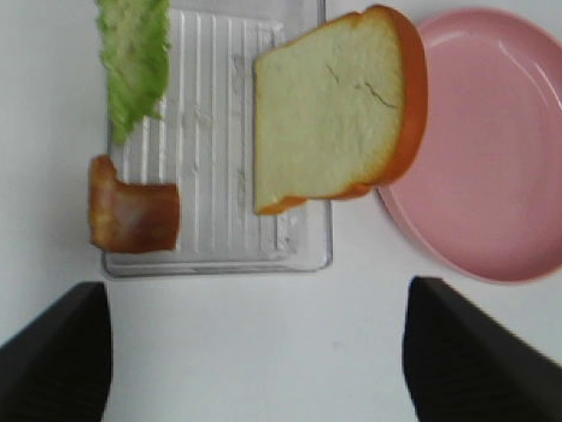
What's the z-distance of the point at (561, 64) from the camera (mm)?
Maybe 474 millimeters.

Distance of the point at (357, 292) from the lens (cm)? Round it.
Roughly 42 centimeters from the viewpoint.

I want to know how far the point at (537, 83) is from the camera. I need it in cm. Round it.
About 49 centimeters from the camera.

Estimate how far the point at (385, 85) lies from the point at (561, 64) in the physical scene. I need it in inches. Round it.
Just about 10 inches.

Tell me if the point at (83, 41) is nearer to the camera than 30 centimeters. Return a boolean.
False

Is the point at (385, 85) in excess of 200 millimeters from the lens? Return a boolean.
True

